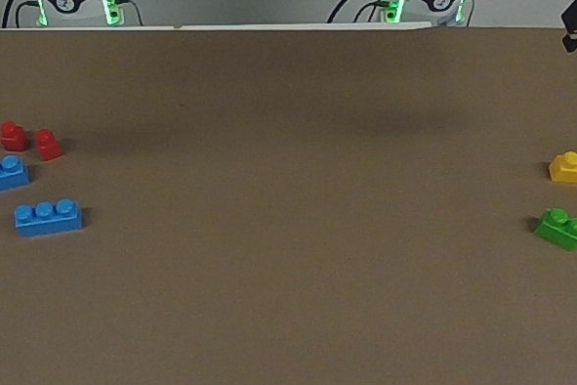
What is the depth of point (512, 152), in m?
1.070
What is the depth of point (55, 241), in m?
0.959
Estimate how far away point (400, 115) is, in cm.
111.9
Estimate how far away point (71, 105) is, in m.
1.121
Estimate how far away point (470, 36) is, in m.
1.236
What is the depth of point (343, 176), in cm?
103.9
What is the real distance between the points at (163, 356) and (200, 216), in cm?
23.0
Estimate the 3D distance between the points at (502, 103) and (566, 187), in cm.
19.9
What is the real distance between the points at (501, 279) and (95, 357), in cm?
62.1
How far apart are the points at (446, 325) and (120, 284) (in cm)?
49.6
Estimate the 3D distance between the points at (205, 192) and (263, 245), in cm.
13.8
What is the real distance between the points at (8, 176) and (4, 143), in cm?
8.6
